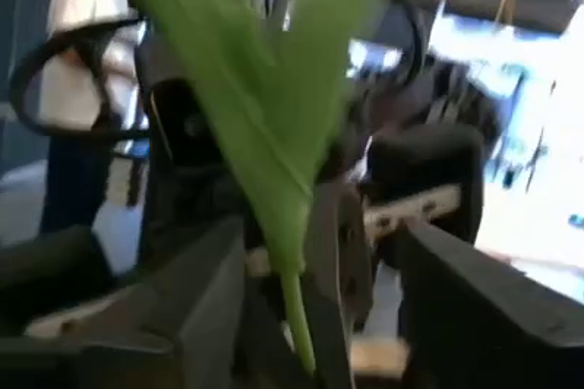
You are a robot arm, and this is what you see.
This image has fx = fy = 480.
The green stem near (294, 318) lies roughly 27 mm from the fingertips.
